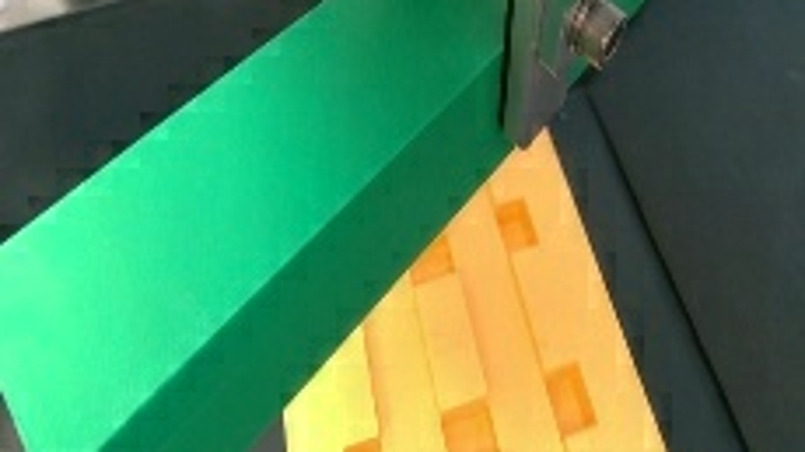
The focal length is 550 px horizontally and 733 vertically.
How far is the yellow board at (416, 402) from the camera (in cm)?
35.4
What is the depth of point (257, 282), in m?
0.098
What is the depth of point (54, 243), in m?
0.101
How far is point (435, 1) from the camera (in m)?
0.139
